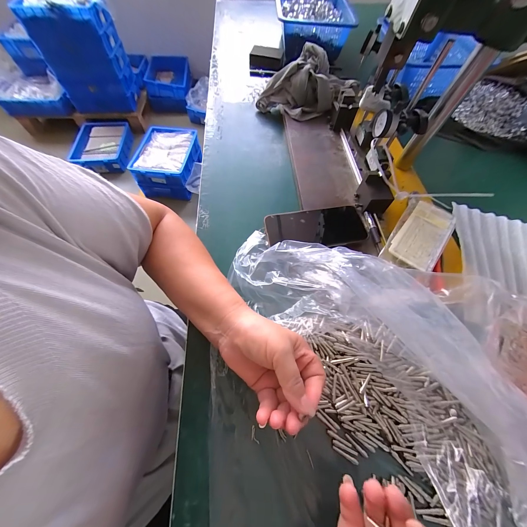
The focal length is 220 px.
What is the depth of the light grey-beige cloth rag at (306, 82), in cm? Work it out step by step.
Edges: (324, 49), (261, 112)
Real size ~ 21.7 cm
Apparent size = sqrt((324 - 261)**2 + (112 - 49)**2) = 89 px
Depth = focal length * real size / apparent size = 220 * 21.7 / 89 = 53.6 cm
